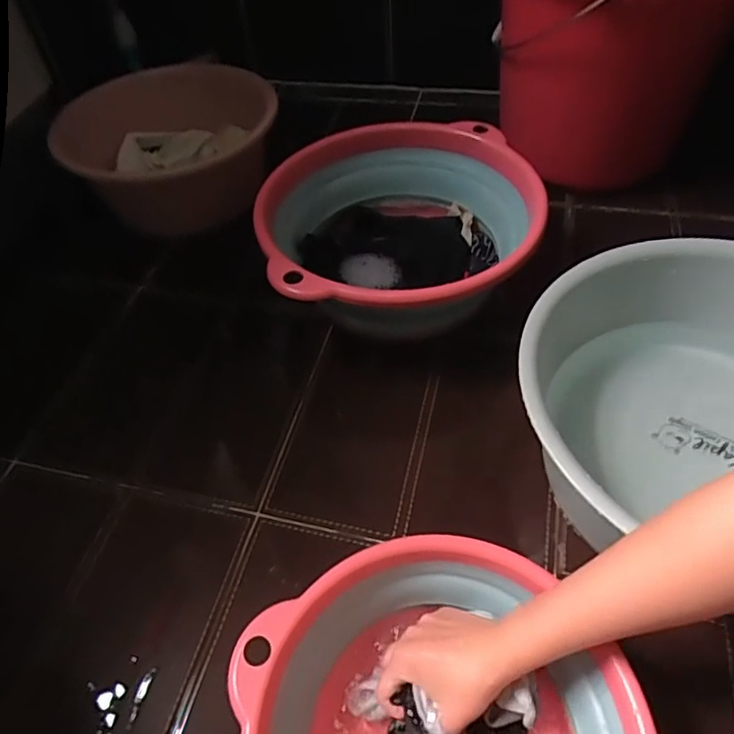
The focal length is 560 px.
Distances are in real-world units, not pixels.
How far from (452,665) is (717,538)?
0.687 feet

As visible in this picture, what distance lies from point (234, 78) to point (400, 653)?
3.016ft

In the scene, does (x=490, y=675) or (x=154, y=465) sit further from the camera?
(x=154, y=465)

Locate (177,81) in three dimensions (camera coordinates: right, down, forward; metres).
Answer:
(-0.319, -0.479, 0.944)

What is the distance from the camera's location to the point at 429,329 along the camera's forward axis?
0.72 m

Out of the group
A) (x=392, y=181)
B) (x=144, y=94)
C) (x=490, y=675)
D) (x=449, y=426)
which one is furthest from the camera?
(x=144, y=94)

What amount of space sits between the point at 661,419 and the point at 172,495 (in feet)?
1.77

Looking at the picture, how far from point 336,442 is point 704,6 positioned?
726mm

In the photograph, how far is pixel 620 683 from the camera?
0.39 metres

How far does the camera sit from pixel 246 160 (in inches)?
34.29

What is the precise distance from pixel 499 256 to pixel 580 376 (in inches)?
9.01

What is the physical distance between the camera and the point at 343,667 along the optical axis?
47.6 centimetres

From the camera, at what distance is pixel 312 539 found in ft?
1.87

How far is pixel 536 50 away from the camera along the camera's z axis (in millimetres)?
771

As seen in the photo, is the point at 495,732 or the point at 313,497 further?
the point at 313,497

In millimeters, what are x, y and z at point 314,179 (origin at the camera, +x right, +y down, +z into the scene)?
(-72, -259, 776)

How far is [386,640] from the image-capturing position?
485mm

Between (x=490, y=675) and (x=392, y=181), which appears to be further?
(x=392, y=181)

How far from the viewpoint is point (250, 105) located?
99.4cm

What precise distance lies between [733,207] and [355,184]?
76.0 centimetres

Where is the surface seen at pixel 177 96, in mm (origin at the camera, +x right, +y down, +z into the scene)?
(-325, -463, 962)

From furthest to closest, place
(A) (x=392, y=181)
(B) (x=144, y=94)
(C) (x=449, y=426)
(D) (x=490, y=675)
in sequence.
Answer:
(B) (x=144, y=94)
(A) (x=392, y=181)
(C) (x=449, y=426)
(D) (x=490, y=675)

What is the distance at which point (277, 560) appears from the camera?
0.56 meters
